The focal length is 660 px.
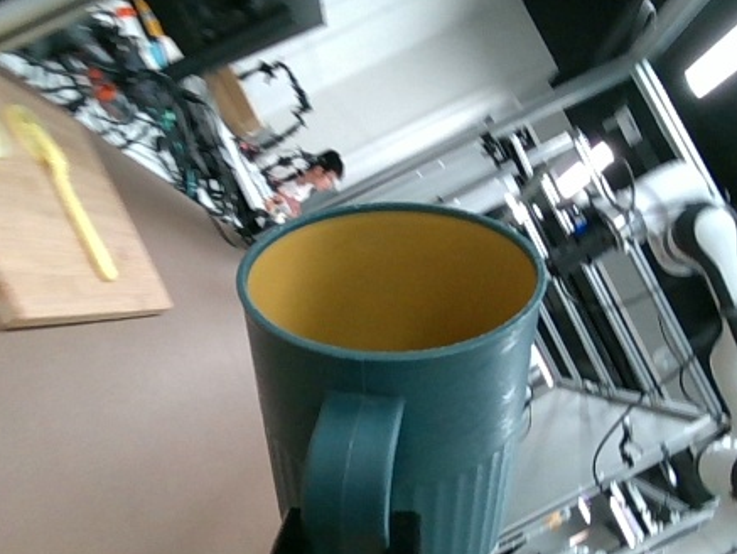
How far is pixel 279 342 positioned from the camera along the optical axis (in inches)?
5.99

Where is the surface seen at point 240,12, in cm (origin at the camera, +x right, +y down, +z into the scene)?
(-24.8, -51.3, 129.6)

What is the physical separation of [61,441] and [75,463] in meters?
0.02

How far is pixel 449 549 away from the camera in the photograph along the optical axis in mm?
177

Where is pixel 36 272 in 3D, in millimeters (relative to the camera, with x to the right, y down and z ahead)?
(-244, -3, 487)

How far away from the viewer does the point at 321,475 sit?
0.433ft

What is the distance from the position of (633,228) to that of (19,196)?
0.92 meters

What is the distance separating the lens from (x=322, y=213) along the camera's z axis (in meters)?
0.21

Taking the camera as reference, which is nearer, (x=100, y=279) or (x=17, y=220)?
(x=17, y=220)

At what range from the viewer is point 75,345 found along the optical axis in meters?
0.53

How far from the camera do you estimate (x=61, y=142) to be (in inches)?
26.55

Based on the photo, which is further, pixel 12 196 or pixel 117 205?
pixel 117 205

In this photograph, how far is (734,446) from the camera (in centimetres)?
106.0

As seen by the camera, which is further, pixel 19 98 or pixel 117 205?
pixel 117 205

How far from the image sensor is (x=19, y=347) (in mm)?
448

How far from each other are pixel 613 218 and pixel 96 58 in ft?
2.75

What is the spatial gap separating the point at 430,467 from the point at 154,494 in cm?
43.7

